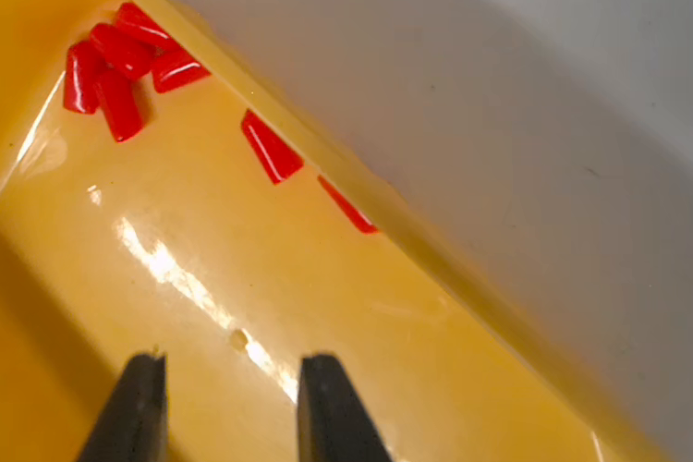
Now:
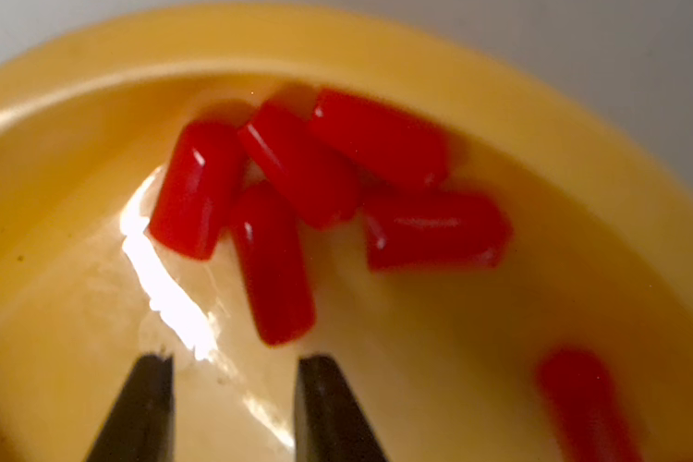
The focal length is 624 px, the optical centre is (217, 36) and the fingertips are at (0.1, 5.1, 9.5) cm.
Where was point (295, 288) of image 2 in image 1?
[130, 111]
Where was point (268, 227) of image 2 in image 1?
[113, 86]
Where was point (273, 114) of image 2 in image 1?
[102, 27]
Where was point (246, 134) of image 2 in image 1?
[95, 43]
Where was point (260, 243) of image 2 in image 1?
[111, 96]
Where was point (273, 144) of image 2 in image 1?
[106, 45]
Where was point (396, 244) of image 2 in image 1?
[169, 79]
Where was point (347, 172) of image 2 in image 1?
[145, 50]
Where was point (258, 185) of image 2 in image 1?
[106, 68]
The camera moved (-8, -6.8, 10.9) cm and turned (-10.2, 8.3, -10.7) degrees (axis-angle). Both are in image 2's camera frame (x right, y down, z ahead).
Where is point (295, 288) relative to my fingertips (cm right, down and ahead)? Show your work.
In image 1: (130, 111)
Lens distortion: small
Corrected for the turn = (130, 111) rotated by (10.2, -8.3, 10.7) degrees = (34, -26)
Parallax in y = -26 − 288 = -314 px
Pixels from centre = -26 − 36 = -62 px
Depth = (focal length × move down − pixels from centre × move ahead) / parallax = (624 × (-6.8) − (-62) × 10.9) / (-314) = (-4243.2 − (-675.8)) / (-314) = -3567.4 / (-314) = 11.4 cm
Right of the camera ≈ 1.4 cm
Down from the camera ≈ 4.3 cm
Offset = (right, down, depth) − fingertips = (1.4, 4.3, 11.4) − (0.1, 5.1, 9.5) = (1.3, -0.8, 1.9) cm
Is that point where the fingertips would close? no
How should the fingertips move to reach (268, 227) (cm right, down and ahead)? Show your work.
In image 1: (113, 86)
Lens distortion: small
Corrected for the turn = (113, 86) rotated by (10.2, -8.3, 10.7) degrees = (19, -55)
Parallax in y = -55 − 227 = -282 px
Pixels from centre = -55 − 36 = -91 px
Depth = (focal length × move down − pixels from centre × move ahead) / parallax = (624 × (-6.8) − (-91) × 10.9) / (-282) = (-4243.2 − (-991.9)) / (-282) = -3251.3 / (-282) = 11.5 cm
Right of the camera ≈ 0.9 cm
Down from the camera ≈ 3.3 cm
Offset = (right, down, depth) − fingertips = (0.9, 3.3, 11.5) − (0.1, 5.1, 9.5) = (0.8, -1.8, 2.0) cm
Is that point where the fingertips would close? no
